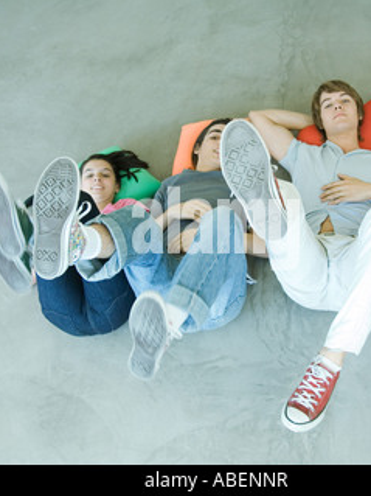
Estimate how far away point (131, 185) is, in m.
2.354
